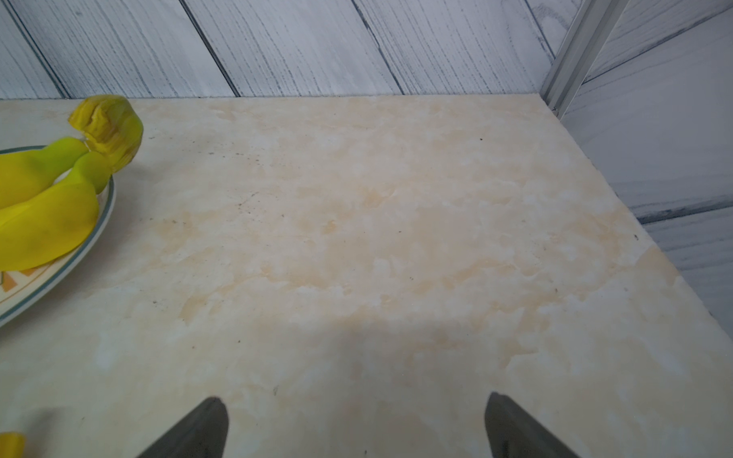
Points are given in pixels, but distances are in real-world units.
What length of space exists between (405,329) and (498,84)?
34.6 cm

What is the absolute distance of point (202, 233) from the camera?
0.213 meters

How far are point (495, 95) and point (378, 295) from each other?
0.313 metres

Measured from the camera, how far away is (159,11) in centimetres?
31.4

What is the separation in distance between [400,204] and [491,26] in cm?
25.1

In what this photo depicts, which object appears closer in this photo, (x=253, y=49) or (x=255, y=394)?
(x=255, y=394)

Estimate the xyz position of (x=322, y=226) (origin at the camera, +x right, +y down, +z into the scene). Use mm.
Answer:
(-37, -1, 222)

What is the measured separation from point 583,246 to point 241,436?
0.875 feet

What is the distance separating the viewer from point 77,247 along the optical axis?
18.1 centimetres

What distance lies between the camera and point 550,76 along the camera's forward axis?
36.3cm

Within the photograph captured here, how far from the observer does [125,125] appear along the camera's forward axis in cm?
20.8

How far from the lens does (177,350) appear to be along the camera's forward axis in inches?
6.20

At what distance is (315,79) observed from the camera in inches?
14.38

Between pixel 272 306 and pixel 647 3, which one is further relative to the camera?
pixel 647 3

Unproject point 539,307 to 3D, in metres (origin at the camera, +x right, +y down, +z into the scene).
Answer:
(0.117, 0.050, 0.185)

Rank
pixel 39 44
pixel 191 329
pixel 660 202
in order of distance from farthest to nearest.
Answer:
pixel 39 44 > pixel 660 202 > pixel 191 329

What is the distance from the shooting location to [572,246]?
0.218m

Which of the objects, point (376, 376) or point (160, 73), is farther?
point (160, 73)

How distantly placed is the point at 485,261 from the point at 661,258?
139 millimetres

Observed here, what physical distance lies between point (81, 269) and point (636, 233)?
1.419 ft

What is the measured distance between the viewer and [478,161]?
0.924 feet

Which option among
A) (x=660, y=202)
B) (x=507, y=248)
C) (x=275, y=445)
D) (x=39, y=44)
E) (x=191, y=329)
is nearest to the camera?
(x=275, y=445)

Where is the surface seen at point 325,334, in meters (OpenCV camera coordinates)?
(-0.026, 0.063, 0.168)
